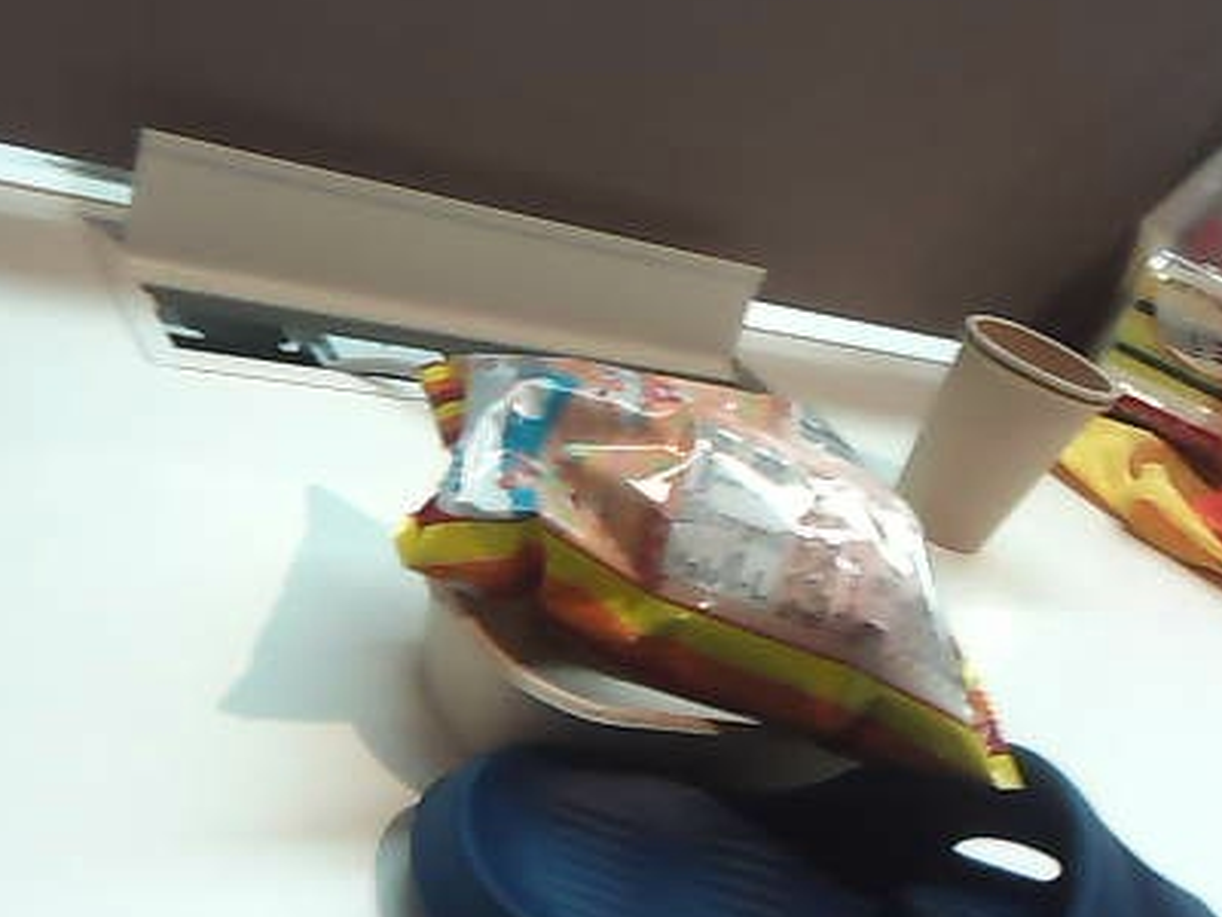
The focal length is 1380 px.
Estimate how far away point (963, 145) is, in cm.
83.1
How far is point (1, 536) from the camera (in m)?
0.422
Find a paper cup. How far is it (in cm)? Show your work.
Location: (1018, 395)
Opposite edges: (941, 388), (1041, 478)
Size in the image = √((1041 - 941)² + (478 - 388)²) = 135 px
Physical size ≈ 6.5 cm
Depth = focal length × physical size / size in the image = 1380 × 6.5 / 135 = 66.4 cm
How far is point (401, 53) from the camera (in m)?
0.660
